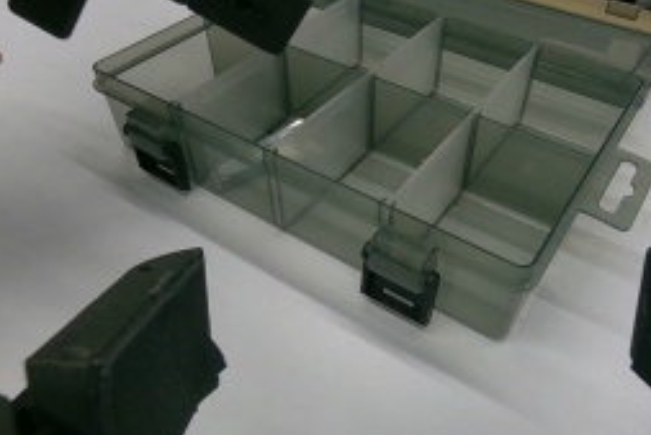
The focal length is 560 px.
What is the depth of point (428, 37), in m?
0.262
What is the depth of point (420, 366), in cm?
18.6
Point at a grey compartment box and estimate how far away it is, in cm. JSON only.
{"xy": [410, 140], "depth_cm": 24.3}
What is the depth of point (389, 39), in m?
0.295
